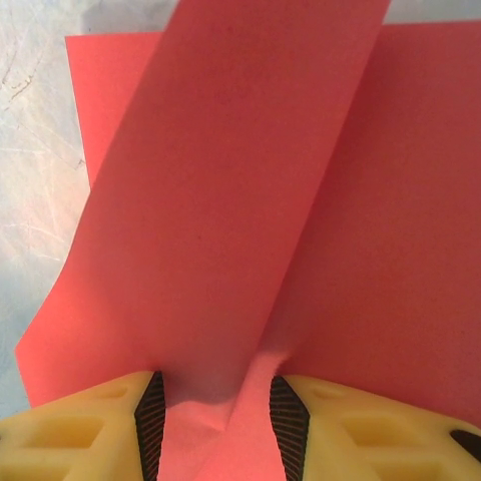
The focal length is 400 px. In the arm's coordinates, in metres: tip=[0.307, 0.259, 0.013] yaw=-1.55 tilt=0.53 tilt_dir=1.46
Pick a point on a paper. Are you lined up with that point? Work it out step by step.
Paper: at (408, 301)
Spot straight below the gripper: (223, 388)
Offset right in the picture ~ 0.035 m
Offset up in the picture ~ 0.030 m
Picture right, in the arm's axes = (cos(yaw), sin(yaw)) = (cos(-1.55), sin(-1.55)) = (0.021, -1.000)
Picture up, in the arm's axes = (-sin(yaw), cos(yaw)) = (1.000, 0.021)
Move = offset right * picture right + offset up * picture up = 0.035 * (0.021, -1.000) + 0.030 * (1.000, 0.021) = (0.031, -0.034) m
Goal = tip + move = (0.307, 0.259) + (0.031, -0.034) = (0.338, 0.225) m
Length of the move = sqrt(0.031**2 + (-0.034)**2) = 0.046 m
Lined up (within 0.02 m)? 0.046 >= 0.02, so no
